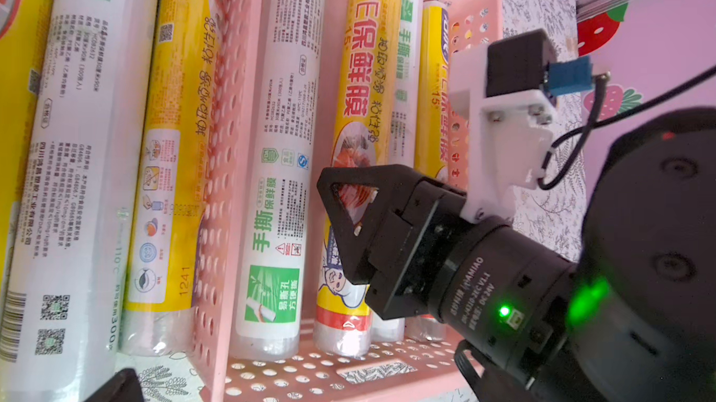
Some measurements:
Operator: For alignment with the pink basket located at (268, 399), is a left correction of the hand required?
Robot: Yes
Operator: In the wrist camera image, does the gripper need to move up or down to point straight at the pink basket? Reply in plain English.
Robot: Going by the hand-eye camera, the hand must shift toward the pink basket down.
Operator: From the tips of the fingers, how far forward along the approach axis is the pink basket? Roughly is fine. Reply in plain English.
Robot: Along the tool axis, the pink basket sits beyond the tool tip by 0.06m.
